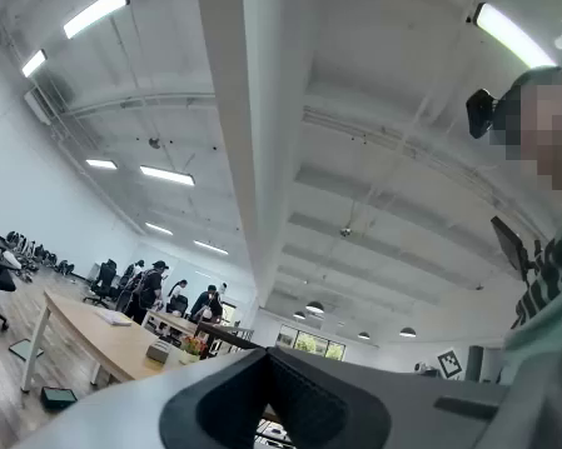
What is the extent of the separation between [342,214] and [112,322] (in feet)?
12.913

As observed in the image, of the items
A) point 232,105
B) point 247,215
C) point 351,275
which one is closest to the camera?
point 232,105

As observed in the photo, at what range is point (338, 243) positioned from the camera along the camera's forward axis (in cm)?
466.2

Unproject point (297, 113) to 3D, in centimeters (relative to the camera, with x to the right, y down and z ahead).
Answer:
(18.5, -119.3, 192.3)

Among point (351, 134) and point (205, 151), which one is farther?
point (205, 151)

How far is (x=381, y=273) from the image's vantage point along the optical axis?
511.6 cm

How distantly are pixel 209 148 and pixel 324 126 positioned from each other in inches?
87.82

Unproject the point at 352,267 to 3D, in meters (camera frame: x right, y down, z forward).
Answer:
(2.139, 1.225, 5.393)

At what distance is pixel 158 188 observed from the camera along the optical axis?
16.940ft

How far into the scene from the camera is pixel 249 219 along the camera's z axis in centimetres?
203.0

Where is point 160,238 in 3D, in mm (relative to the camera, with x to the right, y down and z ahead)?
(-4475, 413, 6252)

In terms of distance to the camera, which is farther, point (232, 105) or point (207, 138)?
point (207, 138)

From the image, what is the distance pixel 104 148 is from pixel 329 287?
325.99 inches

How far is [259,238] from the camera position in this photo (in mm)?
2393

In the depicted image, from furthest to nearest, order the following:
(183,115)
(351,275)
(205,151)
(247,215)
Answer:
(351,275) > (205,151) > (183,115) > (247,215)

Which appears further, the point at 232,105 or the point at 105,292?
the point at 105,292

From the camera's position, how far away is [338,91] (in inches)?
72.75

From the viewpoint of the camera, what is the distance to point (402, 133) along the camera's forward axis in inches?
74.32

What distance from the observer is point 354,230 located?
13.384 feet

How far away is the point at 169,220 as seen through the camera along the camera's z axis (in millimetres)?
6358

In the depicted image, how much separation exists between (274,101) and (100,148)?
19.029 feet

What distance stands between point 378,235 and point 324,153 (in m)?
2.335

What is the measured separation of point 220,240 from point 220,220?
0.796 m
